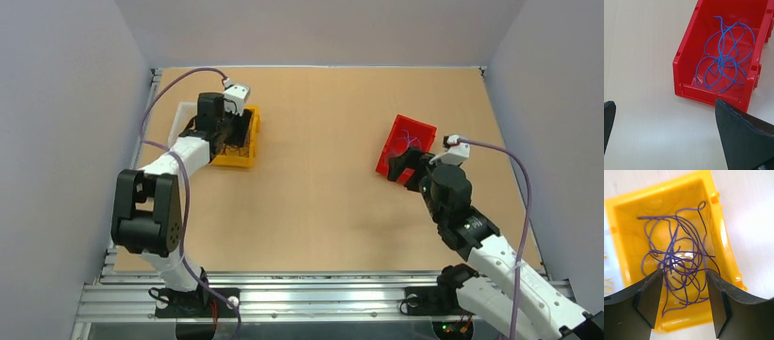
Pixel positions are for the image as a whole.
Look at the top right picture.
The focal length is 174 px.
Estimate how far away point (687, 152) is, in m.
0.290
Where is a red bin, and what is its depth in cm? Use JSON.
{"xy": [687, 69], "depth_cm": 30.1}
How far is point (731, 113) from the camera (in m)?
0.110
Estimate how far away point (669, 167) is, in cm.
29.3
